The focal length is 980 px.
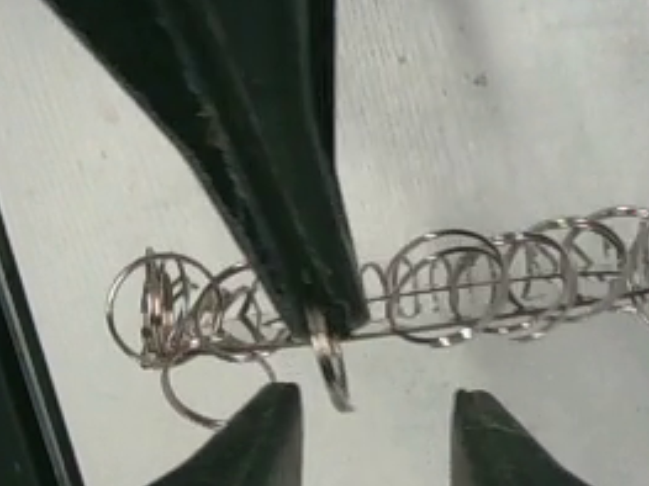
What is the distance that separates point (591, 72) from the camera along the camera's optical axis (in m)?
0.342

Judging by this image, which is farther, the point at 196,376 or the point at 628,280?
the point at 196,376

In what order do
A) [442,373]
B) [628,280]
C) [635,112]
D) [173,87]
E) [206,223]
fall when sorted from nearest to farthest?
[173,87]
[628,280]
[635,112]
[442,373]
[206,223]

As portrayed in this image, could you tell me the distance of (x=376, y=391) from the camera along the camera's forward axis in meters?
0.387

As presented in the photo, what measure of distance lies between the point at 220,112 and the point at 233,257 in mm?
269

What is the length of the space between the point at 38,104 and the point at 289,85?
12.48 inches

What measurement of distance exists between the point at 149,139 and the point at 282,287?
27.0 cm

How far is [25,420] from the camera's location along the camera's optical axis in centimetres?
45.3

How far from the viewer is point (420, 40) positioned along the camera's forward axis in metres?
0.363

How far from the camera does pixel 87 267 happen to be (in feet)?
1.412

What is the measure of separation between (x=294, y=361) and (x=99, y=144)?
0.405 feet

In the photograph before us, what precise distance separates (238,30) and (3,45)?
0.330 meters

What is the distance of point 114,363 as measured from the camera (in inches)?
16.98

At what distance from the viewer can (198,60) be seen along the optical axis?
0.435ft

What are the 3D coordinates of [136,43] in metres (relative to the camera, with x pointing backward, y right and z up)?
(-0.130, -0.024, 0.026)

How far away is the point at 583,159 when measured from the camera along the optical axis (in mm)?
347

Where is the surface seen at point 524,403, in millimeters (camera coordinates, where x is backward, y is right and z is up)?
(-366, 77, -61)

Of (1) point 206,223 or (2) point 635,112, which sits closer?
(2) point 635,112

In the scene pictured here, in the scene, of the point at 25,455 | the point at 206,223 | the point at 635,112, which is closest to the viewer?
the point at 635,112

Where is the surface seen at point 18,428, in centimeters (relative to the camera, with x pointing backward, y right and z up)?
(-45.5, -14.1, -8.6)

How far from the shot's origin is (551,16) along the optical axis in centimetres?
34.5

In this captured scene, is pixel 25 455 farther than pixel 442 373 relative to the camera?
Yes

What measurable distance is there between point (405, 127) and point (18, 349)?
209 millimetres
